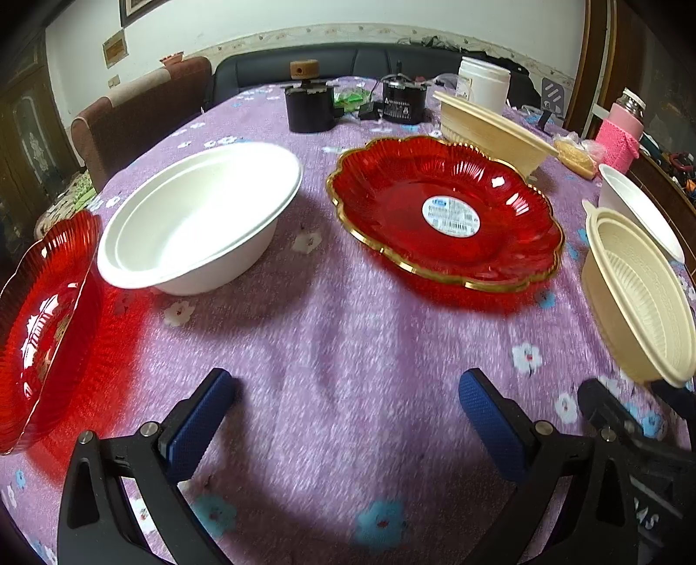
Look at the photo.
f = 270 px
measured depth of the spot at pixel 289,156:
140 millimetres
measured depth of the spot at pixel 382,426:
99 millimetres
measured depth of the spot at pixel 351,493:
83 millimetres
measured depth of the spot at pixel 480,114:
163 millimetres
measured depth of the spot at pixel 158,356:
115 millimetres
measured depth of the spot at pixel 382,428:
99 millimetres
